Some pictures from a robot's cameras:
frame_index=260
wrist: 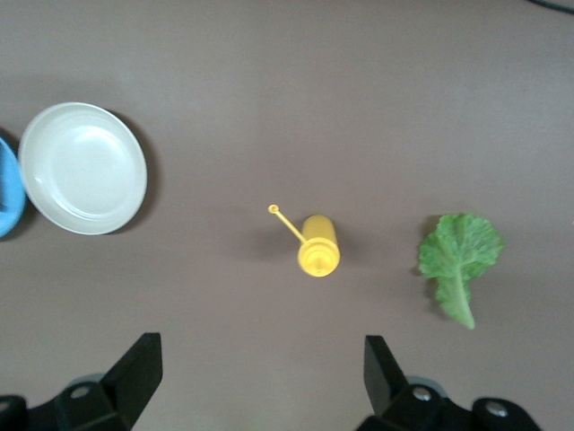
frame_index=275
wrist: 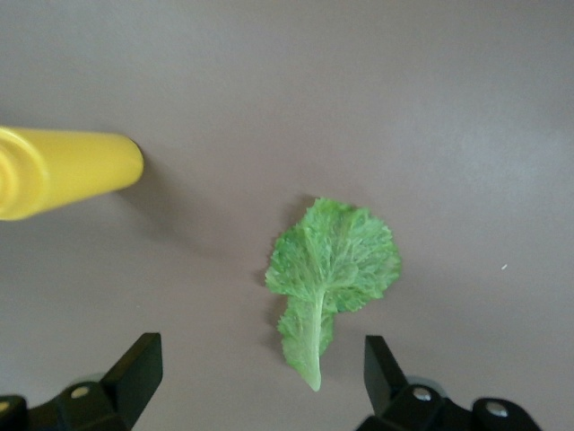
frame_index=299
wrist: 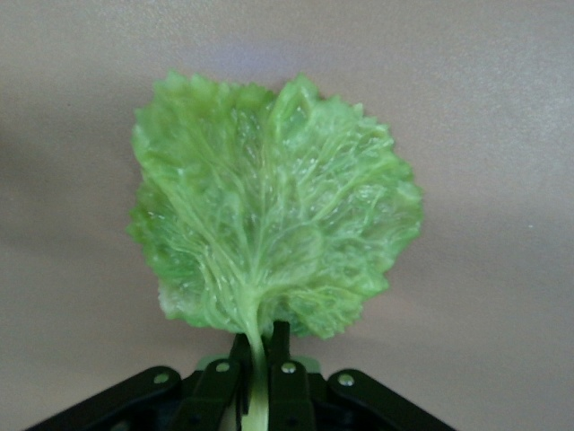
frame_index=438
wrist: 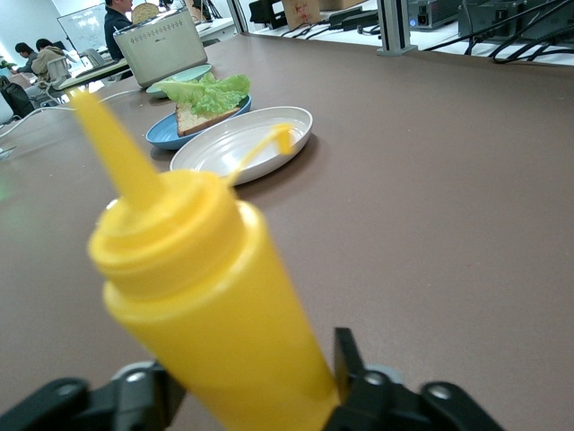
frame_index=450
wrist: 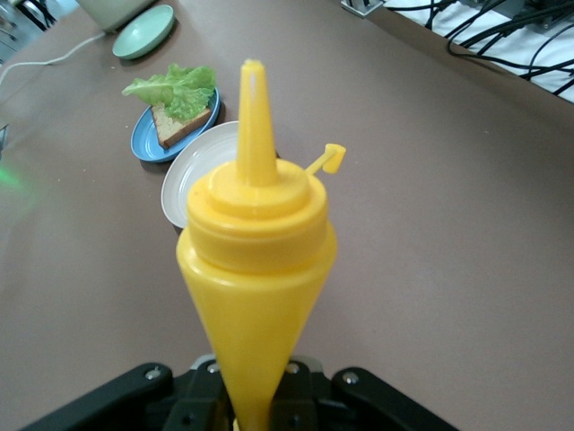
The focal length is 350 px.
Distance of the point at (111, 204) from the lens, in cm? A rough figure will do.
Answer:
around 63 cm
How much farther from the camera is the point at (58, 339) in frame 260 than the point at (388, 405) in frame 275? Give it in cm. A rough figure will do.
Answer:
51 cm
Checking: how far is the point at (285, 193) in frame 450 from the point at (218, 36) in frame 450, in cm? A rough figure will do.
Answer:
around 84 cm
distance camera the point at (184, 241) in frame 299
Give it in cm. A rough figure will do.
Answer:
around 13 cm
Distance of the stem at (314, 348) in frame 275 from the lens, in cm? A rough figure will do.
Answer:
around 31 cm
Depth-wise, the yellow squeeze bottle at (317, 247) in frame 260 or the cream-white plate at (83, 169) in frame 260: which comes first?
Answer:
the yellow squeeze bottle
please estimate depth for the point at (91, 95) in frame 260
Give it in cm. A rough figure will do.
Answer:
around 52 cm
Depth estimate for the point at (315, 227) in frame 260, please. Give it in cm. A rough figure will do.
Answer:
around 46 cm
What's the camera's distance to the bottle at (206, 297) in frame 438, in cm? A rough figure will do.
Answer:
around 8 cm
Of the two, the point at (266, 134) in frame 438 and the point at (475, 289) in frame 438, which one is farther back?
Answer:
the point at (266, 134) in frame 438
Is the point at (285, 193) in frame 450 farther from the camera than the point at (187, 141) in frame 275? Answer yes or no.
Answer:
no
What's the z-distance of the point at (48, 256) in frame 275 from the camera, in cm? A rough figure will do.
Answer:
around 32 cm
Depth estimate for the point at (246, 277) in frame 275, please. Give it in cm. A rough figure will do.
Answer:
around 33 cm
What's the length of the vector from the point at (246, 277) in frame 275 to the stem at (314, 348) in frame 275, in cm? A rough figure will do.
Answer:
around 9 cm
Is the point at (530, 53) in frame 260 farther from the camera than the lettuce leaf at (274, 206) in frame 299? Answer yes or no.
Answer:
yes
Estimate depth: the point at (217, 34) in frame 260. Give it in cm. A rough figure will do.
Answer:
around 49 cm
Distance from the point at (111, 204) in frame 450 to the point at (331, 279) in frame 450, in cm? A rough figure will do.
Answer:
around 45 cm
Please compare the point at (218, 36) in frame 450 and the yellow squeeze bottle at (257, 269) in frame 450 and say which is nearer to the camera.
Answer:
the yellow squeeze bottle at (257, 269) in frame 450
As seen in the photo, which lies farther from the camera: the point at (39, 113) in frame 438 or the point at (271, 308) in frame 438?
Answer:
the point at (39, 113) in frame 438
